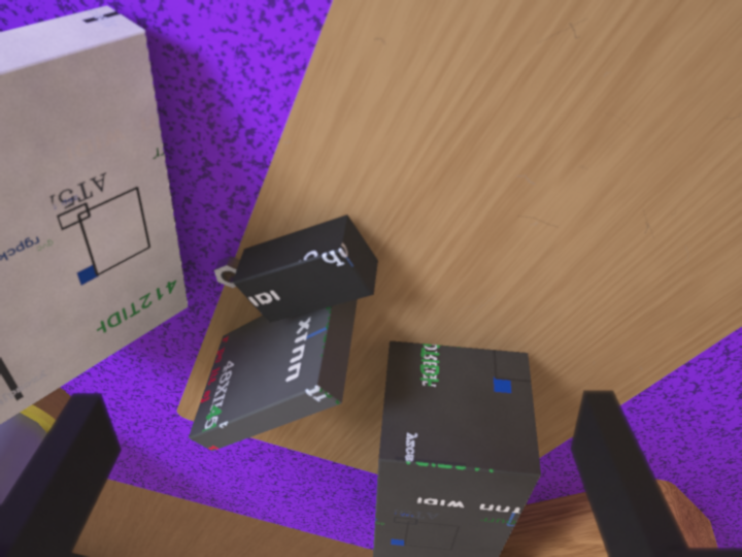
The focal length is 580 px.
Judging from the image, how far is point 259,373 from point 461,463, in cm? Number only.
9.8
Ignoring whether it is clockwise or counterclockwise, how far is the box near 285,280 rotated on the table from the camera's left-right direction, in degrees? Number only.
27
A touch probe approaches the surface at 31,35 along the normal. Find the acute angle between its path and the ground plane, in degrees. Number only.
0
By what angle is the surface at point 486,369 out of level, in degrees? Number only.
90
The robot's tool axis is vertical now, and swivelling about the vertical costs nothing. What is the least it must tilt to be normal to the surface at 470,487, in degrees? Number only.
0
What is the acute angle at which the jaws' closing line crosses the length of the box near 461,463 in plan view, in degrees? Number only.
87
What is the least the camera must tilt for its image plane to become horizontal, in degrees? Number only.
47
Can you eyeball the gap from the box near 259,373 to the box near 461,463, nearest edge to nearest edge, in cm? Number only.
3.7
